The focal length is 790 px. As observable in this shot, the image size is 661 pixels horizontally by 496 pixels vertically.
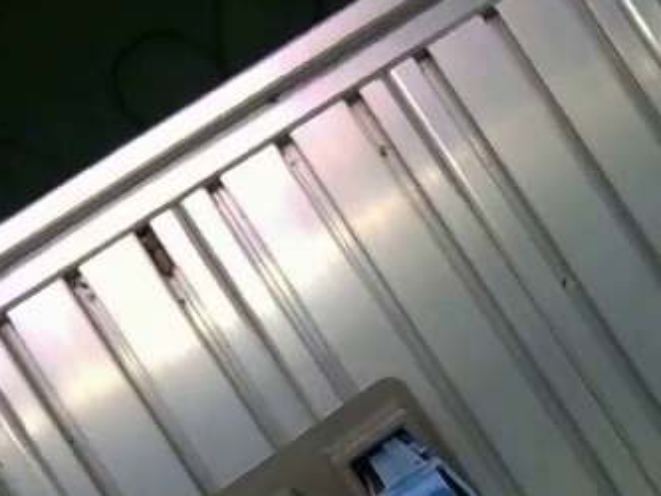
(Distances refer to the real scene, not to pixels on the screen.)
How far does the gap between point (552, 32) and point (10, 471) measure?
337mm

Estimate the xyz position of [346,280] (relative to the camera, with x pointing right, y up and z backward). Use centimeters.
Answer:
(0.8, -1.6, -37.8)

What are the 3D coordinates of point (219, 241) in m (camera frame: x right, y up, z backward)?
(-0.053, 0.003, -0.380)

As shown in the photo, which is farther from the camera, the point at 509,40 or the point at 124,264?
the point at 509,40

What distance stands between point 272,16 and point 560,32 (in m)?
0.913

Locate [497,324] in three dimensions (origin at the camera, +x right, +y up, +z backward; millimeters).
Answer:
(81, -37, -380)

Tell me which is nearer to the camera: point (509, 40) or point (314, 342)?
point (314, 342)

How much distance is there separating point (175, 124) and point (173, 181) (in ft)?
0.091

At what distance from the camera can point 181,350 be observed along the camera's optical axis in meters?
0.372

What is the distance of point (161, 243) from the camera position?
38.0 cm

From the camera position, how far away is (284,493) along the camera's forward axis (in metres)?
0.350

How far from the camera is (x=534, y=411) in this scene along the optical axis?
0.370 metres

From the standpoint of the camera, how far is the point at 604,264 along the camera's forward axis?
38.3cm

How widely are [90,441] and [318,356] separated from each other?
115 mm

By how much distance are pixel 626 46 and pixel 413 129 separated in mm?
115

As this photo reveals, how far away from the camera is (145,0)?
49.26 inches

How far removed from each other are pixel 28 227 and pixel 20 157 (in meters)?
0.902

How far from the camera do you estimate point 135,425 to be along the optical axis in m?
0.365

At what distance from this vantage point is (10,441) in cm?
36.4

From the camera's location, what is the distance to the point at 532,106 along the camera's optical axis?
15.55 inches
